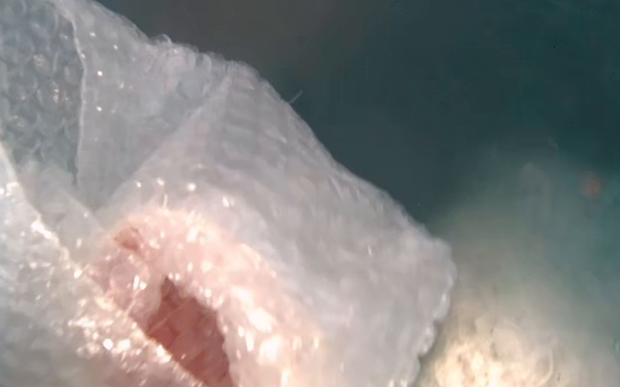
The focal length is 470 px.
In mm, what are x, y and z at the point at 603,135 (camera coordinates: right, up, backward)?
(92, 16, -155)

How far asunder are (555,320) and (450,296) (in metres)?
0.036

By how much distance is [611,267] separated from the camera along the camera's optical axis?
0.157 m

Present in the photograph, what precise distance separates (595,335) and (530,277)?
0.089ft

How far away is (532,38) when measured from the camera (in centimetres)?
16.0

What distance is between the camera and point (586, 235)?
159 millimetres

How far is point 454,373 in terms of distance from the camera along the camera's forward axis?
181mm

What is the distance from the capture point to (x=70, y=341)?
123 millimetres

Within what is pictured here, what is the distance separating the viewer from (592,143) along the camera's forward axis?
0.512ft

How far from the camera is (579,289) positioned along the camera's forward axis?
161mm

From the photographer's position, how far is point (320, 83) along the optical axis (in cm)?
19.0

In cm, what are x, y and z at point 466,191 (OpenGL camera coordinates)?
(5.6, 0.0, -17.3)

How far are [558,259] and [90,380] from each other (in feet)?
0.501

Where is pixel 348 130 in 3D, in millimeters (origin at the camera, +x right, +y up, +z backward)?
(15, 22, -188)

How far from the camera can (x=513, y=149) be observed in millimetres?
165
